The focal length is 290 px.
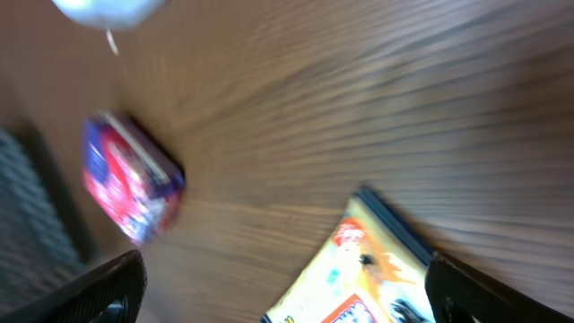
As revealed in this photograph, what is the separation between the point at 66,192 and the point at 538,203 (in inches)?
29.52

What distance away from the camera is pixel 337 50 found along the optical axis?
0.194 meters

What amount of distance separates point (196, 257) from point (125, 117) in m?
0.212

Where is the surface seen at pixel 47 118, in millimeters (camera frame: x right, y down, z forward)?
(-443, -78, 540)

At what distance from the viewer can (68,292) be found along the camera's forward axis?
66 mm

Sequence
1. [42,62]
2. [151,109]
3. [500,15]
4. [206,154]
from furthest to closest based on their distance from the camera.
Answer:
[42,62] → [151,109] → [206,154] → [500,15]

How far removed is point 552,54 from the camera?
0.138 metres

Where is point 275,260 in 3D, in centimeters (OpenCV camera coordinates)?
(-0.9, 10.9, 31.5)

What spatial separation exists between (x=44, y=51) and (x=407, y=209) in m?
0.553

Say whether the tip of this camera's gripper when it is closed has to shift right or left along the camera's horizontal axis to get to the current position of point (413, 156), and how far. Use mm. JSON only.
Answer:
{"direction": "right", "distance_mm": 85}

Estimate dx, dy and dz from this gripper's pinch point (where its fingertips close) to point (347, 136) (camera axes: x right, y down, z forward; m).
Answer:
(0.046, -0.052, 0.119)

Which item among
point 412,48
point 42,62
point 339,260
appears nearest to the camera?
point 412,48

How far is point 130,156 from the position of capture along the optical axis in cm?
31.6

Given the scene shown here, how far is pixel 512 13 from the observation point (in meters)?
0.140

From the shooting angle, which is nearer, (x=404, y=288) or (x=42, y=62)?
(x=404, y=288)

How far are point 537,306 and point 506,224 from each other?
5.62 inches

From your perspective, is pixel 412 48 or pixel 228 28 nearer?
pixel 412 48

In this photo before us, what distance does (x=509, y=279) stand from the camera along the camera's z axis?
0.613 feet

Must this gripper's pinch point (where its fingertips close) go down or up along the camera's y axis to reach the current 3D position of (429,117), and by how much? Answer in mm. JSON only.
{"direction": "up", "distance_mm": 61}

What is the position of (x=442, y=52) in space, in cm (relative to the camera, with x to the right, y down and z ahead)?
(8.8, -6.0, 16.2)

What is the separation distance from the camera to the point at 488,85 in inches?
6.13

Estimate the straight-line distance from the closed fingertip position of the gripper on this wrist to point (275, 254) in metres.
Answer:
0.226

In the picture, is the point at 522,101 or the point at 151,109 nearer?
the point at 522,101

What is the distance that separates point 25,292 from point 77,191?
0.200 metres

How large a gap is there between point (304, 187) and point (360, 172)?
0.183ft

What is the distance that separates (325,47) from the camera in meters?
0.198

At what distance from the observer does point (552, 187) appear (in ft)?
0.515
